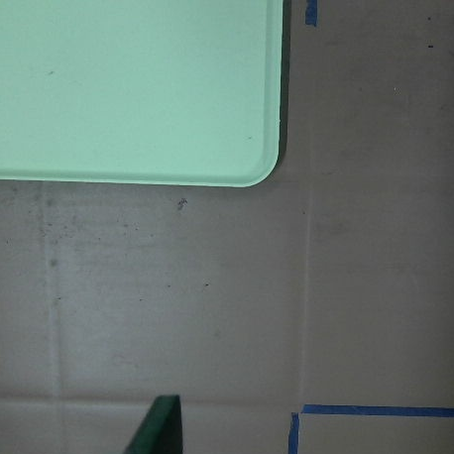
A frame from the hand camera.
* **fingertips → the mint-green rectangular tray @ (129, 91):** 35.4 cm
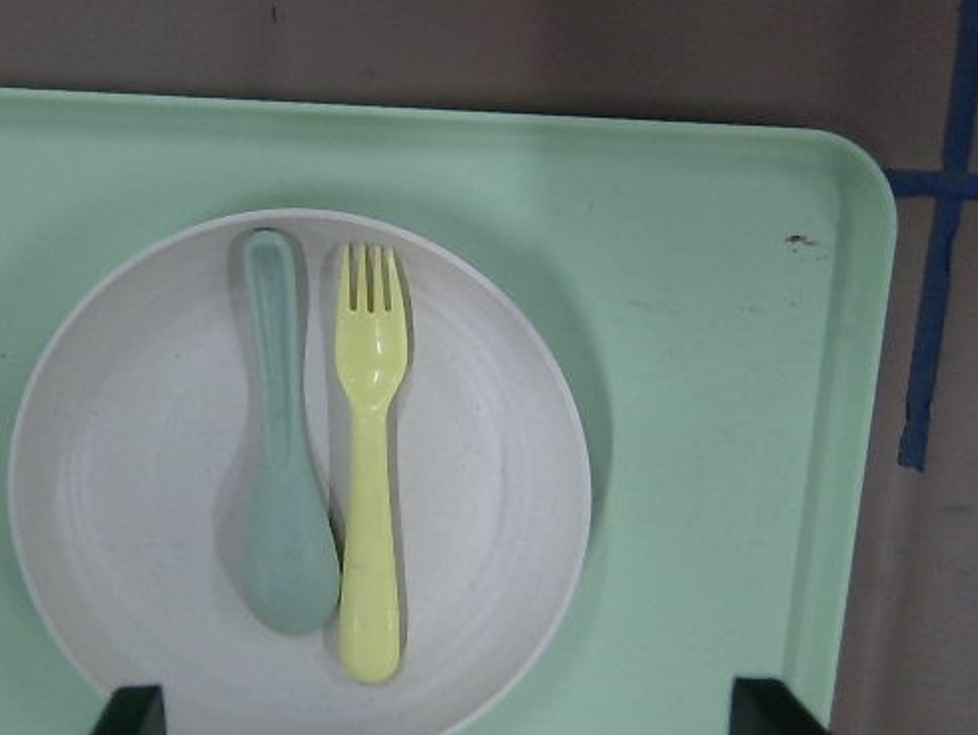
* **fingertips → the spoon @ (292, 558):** 18.8 cm
